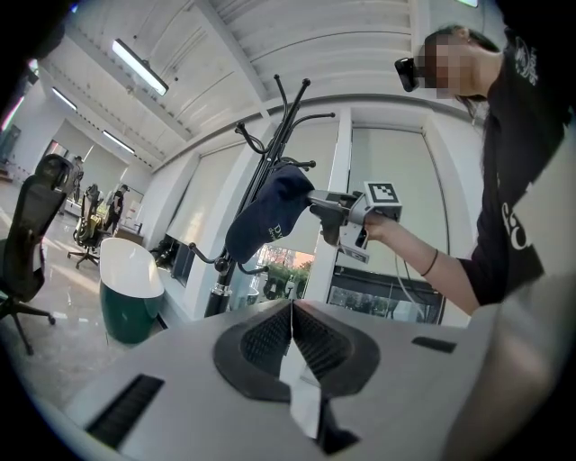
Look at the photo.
the cap measured length - 253 millimeters
sensor-to-cap distance - 275 millimeters
width of the cap - 107 millimeters
